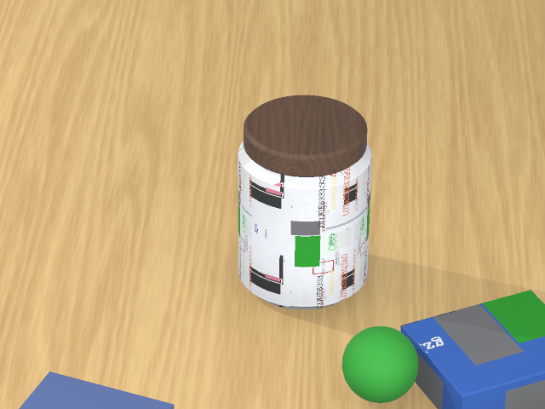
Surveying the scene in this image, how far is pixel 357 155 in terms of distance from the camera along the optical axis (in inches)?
48.99

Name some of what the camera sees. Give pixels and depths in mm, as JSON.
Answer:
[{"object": "ball", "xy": [380, 364], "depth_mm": 1187}]

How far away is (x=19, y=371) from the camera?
1.236m

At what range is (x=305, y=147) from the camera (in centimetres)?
123.5

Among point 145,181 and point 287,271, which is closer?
point 287,271

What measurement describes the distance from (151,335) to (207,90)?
28.8 cm

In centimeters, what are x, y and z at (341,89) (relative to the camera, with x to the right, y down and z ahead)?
(4.8, -8.0, 150.9)

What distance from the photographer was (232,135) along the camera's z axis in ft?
4.776

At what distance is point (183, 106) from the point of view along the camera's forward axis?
58.62 inches

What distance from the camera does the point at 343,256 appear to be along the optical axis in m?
1.269

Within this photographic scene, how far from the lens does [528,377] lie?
1188 millimetres

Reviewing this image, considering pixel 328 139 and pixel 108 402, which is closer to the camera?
pixel 108 402

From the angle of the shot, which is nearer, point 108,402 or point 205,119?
point 108,402

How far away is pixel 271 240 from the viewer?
1.260m

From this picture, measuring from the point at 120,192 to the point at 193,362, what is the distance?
7.40 inches

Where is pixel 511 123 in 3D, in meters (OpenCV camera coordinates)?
(0.162, -0.055, 1.471)

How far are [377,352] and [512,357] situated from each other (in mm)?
77

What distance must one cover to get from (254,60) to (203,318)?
314 mm
